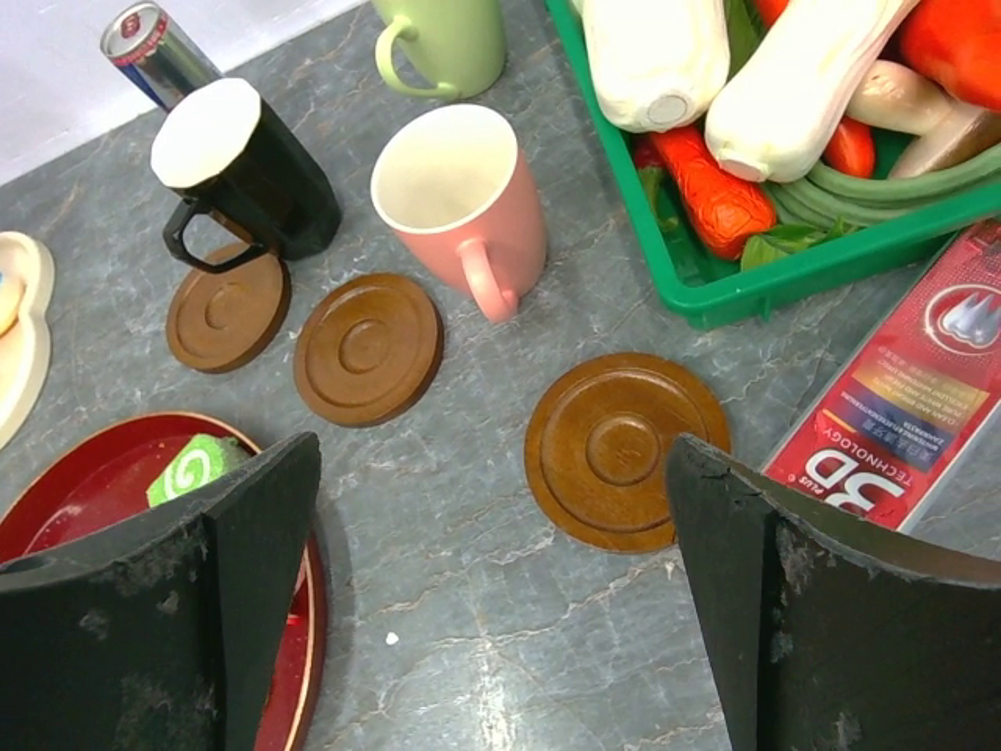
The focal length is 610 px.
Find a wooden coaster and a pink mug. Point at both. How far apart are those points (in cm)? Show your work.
Wooden coaster: at (606, 423), depth ~ 33.9 cm
Pink mug: at (454, 186), depth ~ 35.8 cm
Offset across the image ~ 16.1 cm
Depth offset = 35.8 - 33.9 = 1.9 cm
Total distance = sqrt(offset across the image**2 + depth offset**2) = sqrt(16.1**2 + 1.9**2) = 16.2 cm
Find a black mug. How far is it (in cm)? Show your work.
Pixel: (227, 155)
Edges: (227, 79), (257, 256)
Span in pixels = sqrt((257 - 227)**2 + (256 - 79)**2) = 180 px
Actual span ~ 11.5 cm
Depth = focal length * actual span / span in pixels = 610 * 11.5 / 180 = 39.0 cm
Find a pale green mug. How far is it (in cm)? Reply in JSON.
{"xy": [454, 43], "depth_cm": 42.4}
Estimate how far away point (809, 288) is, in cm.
32.1
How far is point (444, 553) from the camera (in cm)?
35.0
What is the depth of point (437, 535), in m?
0.355
